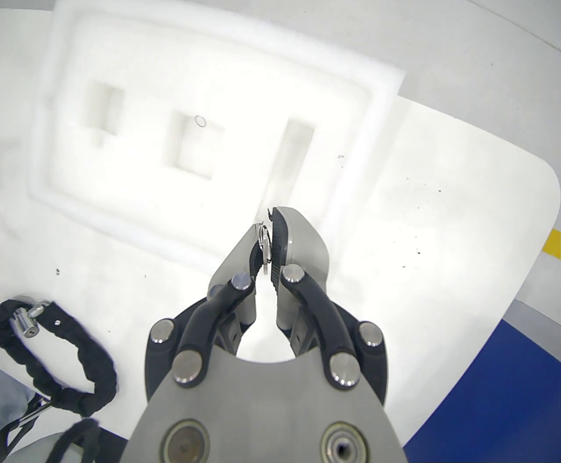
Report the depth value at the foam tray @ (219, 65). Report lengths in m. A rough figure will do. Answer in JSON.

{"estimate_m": 0.16}

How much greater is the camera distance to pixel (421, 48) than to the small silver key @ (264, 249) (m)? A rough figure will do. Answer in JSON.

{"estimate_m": 0.06}

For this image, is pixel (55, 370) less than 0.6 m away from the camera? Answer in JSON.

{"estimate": true}

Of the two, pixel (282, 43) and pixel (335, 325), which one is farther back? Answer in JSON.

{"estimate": "pixel (282, 43)"}

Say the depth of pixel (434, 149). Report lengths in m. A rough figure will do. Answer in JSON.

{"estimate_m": 0.19}

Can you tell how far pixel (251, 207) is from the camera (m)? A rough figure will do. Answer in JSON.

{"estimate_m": 0.19}

